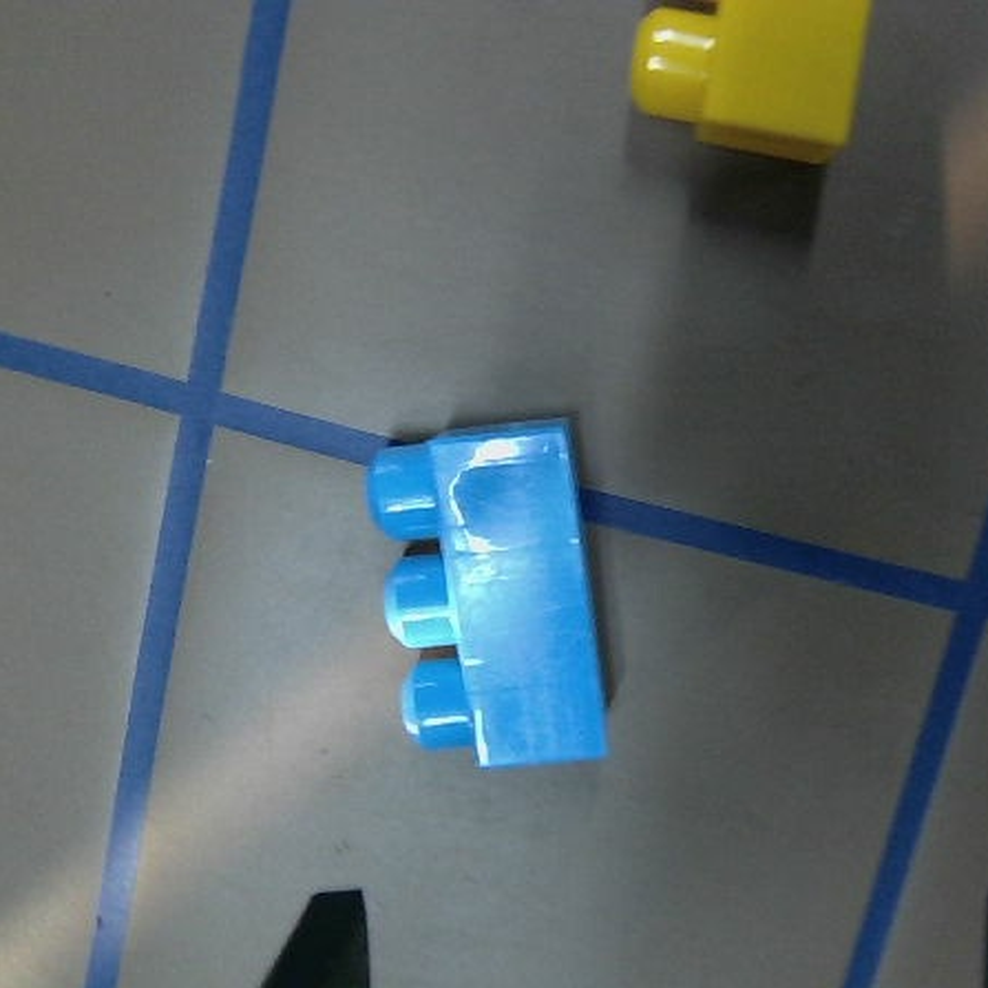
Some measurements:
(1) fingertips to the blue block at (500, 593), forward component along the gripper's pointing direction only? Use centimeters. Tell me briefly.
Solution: Approximately 12.2 centimetres.
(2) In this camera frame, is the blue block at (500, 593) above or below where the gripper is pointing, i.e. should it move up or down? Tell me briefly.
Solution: Nudge it up.
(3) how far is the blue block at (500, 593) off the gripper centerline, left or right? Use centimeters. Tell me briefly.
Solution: Probably 4.0 centimetres left.
